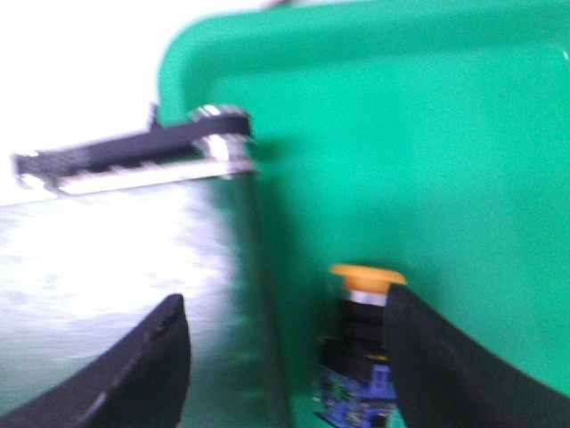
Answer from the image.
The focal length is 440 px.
Prompt: Would you say the green tray at <412, 119> is left or right of the gripper?
Response: Right.

Prompt: Relative to the gripper, is the round yellow-orange cap on the left? Write 1 for yes and 0 for no.
Response: 0

Prompt: What's the vertical misalignment between the gripper heading and the green tray at <412, 119>, seen in the wrist cam?
Response: Up by 2.6 cm.

Prompt: How far is the green tray at <412, 119> beyond where the jaws currently end, along the gripper axis?
Response: 16.1 cm.

